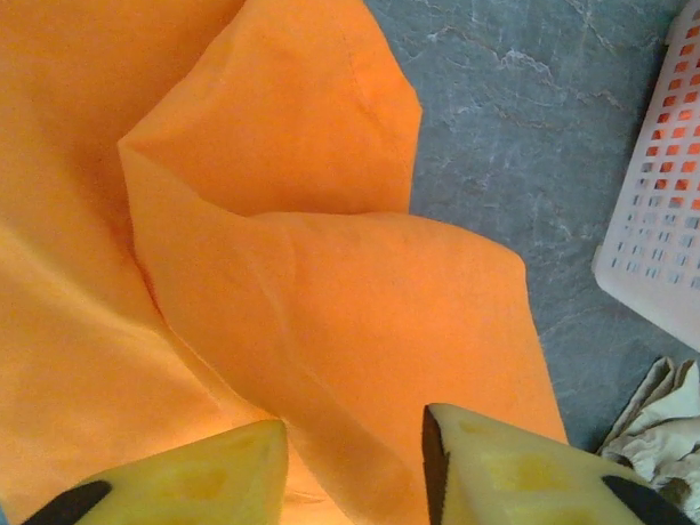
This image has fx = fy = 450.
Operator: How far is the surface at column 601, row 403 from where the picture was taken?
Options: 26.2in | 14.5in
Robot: 14.5in
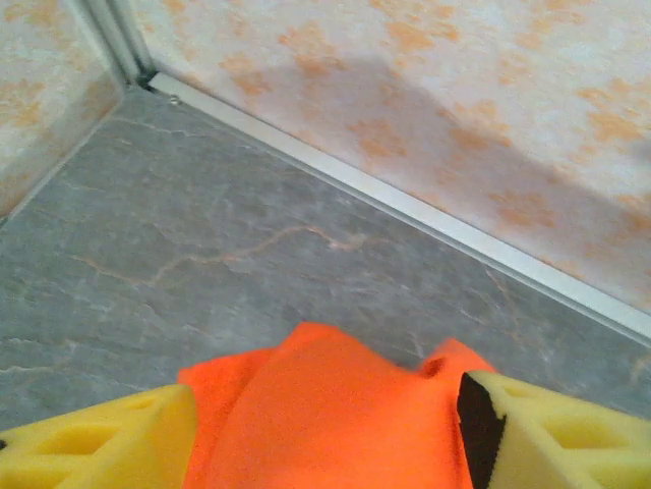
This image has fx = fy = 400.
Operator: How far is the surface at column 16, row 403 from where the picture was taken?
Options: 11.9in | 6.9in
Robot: 11.9in
